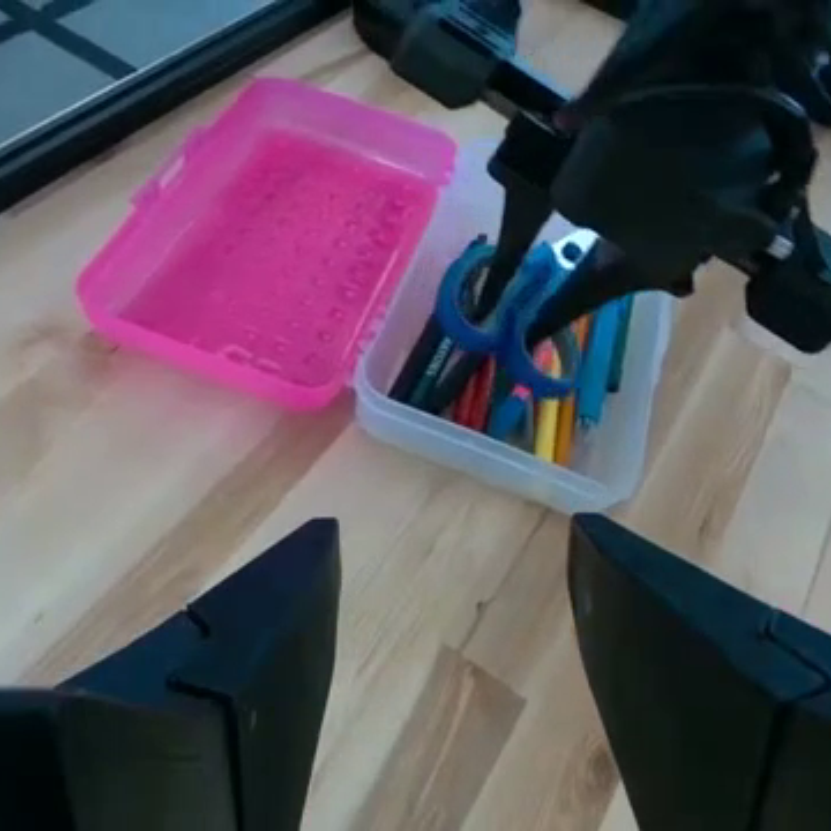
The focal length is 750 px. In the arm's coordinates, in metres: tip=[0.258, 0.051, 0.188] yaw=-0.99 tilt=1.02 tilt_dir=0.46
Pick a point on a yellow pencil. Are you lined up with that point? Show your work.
Yellow pencil: pixel (548, 412)
Going straight down, the gripper lands at: (313, 814)
Gap right in the picture ≈ 0.096 m
Gap up in the picture ≈ 0.169 m
Picture right, in the arm's axes = (cos(yaw), sin(yaw)) = (cos(-0.99), sin(-0.99)) = (0.549, -0.836)
Picture up, in the arm's axes = (-sin(yaw), cos(yaw)) = (0.836, 0.549)
Move = gap right × picture right + gap up × picture up = 0.096 × (0.549, -0.836) + 0.169 × (0.836, 0.549) = (0.194, 0.013) m
Target = tip + move = (0.258, 0.051) + (0.194, 0.013) = (0.452, 0.064) m
Length of the move = √(0.194² + 0.013²) = 0.194 m
Lined up (within 0.02 m)? 0.194 ≥ 0.02, so no
